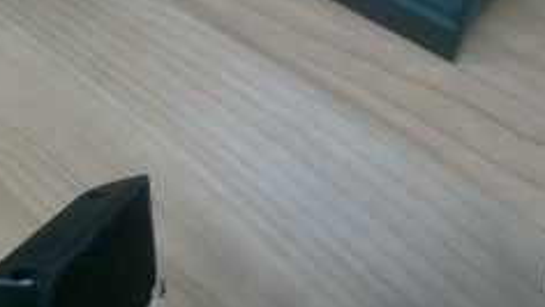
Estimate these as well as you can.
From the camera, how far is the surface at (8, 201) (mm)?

154 millimeters

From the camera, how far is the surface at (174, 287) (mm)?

134 millimeters

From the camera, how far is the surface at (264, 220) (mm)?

144 millimeters

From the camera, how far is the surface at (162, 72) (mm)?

181 millimeters

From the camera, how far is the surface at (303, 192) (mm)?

148 millimeters

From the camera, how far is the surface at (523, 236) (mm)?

134 millimeters

